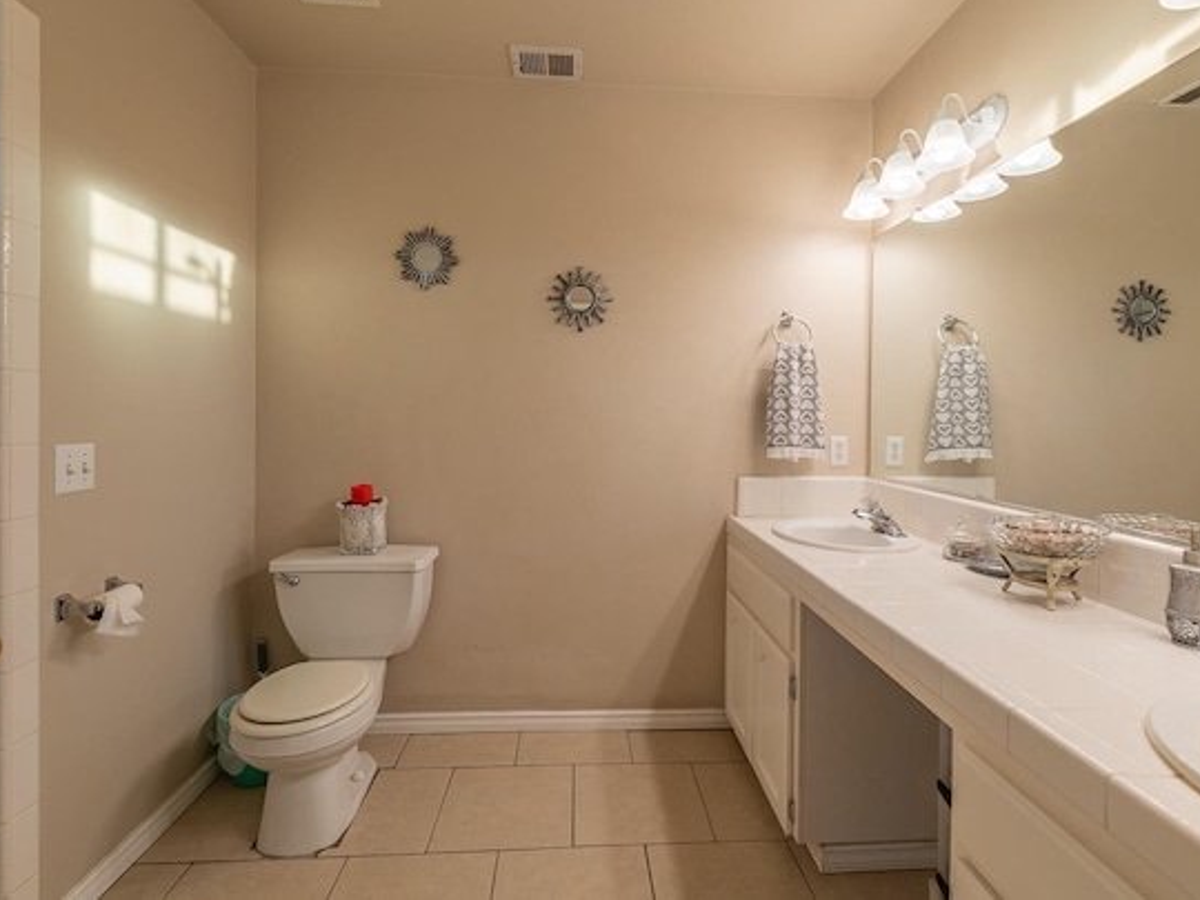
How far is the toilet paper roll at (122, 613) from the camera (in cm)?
153.3
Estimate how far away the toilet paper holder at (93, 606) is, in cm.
151.1
